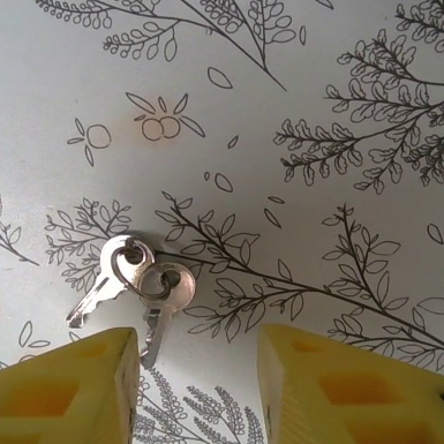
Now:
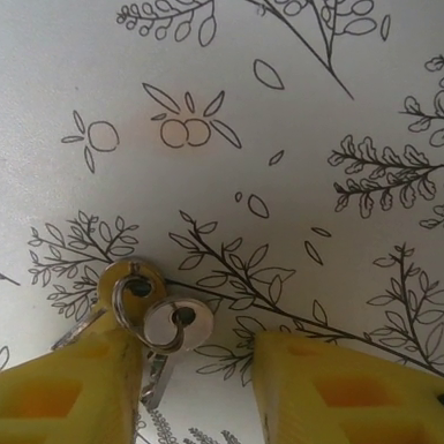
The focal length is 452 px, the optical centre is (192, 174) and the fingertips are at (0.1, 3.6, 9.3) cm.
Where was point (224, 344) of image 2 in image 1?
[208, 304]
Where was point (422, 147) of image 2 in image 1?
[345, 123]
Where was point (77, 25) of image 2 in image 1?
[74, 54]
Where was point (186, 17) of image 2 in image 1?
[154, 41]
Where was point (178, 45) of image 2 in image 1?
[149, 62]
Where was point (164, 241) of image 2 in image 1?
[151, 218]
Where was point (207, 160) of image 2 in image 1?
[179, 148]
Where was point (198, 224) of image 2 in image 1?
[178, 201]
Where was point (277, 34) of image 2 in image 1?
[222, 47]
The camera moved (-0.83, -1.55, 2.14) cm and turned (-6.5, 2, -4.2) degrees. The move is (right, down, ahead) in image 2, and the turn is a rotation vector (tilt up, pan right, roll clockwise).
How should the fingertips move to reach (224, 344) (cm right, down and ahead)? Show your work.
In image 1: (208, 304)
Lens distortion: small
With the camera's turn undone = (208, 304) rotated by (6.5, -2, 4.2) degrees = (185, 250)
Disparity in y = 250 - 344 = -94 px
Pixels from centre = 250 - 174 = 76 px
Depth = (focal length * move down - pixels from centre * move ahead) / disparity = (452 * (-1.55) - 76 * 2.14) / (-94) = (-700.6 - 162.64) / (-94) = -863.24 / (-94) = 9.2 cm
Right of the camera = (x - centre x) * depth / focal length = (224 - 192) * 9.2 / 452 = 0.7 cm
Down from the camera = (y - centre y) * depth / focal length = (344 - 174) * 9.2 / 452 = 3.5 cm
From the fingertips = (right, down, depth) - fingertips = (0.7, 3.5, 9.2) - (0.1, 3.6, 9.3) = (0.6, -0.1, -0.1) cm
Between the fingers? yes
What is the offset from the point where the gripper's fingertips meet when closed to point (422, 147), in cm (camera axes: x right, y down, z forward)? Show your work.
In image 1: (345, 123)
Lens distortion: small
With the camera's turn undone = (345, 123) rotated by (6.5, -2, 4.2) degrees = (335, 82)
Disparity in x = 335 - 422 = -87 px
Pixels from centre = 335 - 192 = 143 px
Depth = (focal length * move right - pixels from centre * move ahead) / disparity = (452 * (-0.83) - 143 * 2.14) / (-87) = (-375.16 - 306.02) / (-87) = -681.18 / (-87) = 7.8 cm
Right of the camera = (x - centre x) * depth / focal length = (422 - 192) * 7.8 / 452 = 4.0 cm
Down from the camera = (y - centre y) * depth / focal length = (147 - 174) * 7.8 / 452 = -0.5 cm
From the fingertips = (right, down, depth) - fingertips = (4.0, -0.5, 7.8) - (0.1, 3.6, 9.3) = (3.9, -4.1, -1.5) cm
Between the fingers? no
